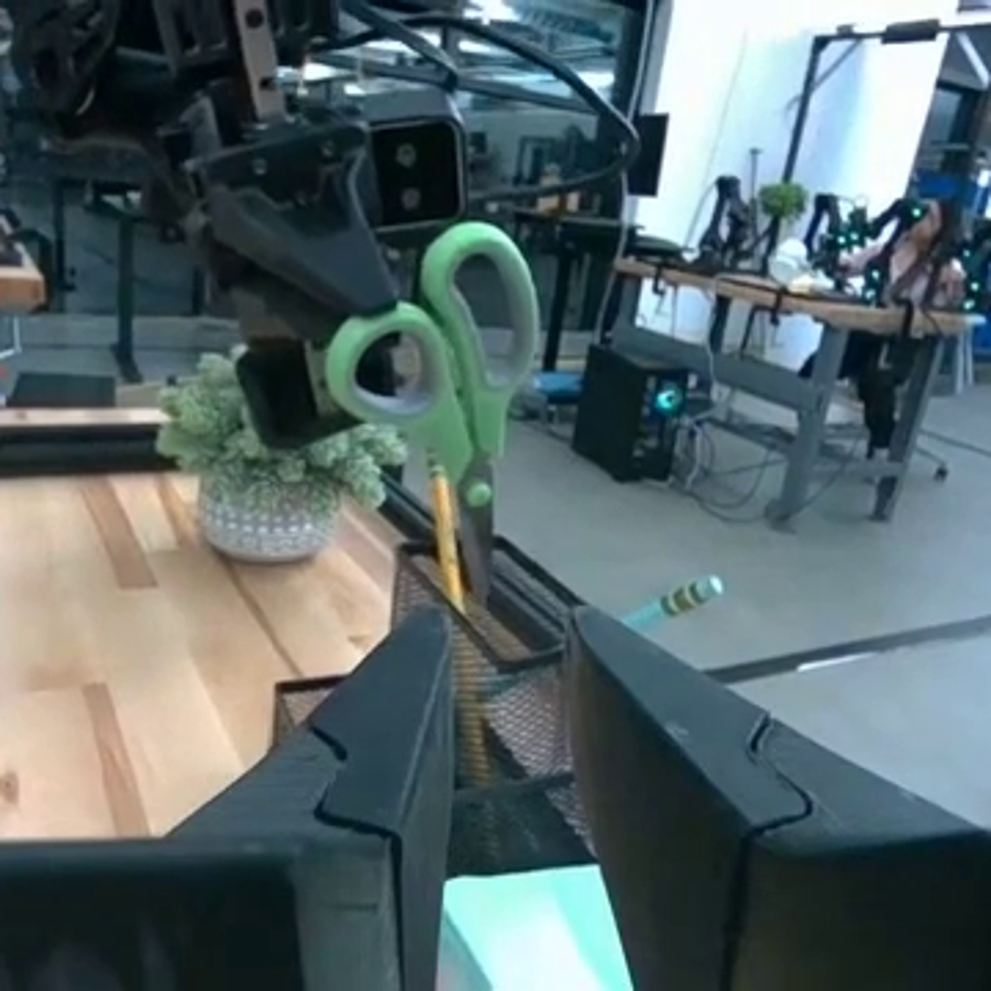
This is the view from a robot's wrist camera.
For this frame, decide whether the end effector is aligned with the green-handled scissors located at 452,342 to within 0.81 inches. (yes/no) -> yes
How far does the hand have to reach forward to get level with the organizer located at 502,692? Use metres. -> Approx. 0.189 metres.
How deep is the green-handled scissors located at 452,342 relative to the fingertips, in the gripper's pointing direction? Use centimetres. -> 18.8 centimetres from the fingertips.
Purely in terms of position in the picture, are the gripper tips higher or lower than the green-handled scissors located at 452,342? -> The gripper tips are lower in the picture.
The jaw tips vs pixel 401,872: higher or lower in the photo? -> The jaw tips are higher in the photo.
